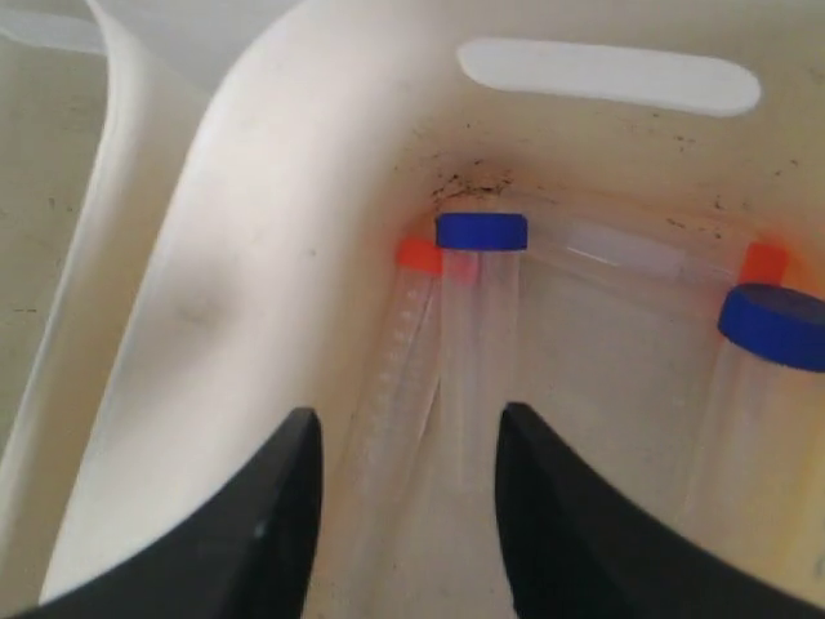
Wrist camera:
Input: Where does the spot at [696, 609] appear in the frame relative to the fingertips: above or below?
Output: The spot at [696, 609] appears below the fingertips in the frame.
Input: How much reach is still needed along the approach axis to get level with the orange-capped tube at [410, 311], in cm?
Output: Still 15.4 centimetres.
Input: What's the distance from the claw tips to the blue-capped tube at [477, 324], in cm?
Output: It's 15.0 centimetres.
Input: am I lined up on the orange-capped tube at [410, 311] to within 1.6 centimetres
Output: No.
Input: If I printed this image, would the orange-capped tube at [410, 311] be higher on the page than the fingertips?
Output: Yes.
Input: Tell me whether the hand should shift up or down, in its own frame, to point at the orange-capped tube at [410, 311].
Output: You'd move down.
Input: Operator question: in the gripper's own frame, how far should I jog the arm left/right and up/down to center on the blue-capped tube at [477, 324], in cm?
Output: Move the gripper 3.0 centimetres right and 3.8 centimetres down.
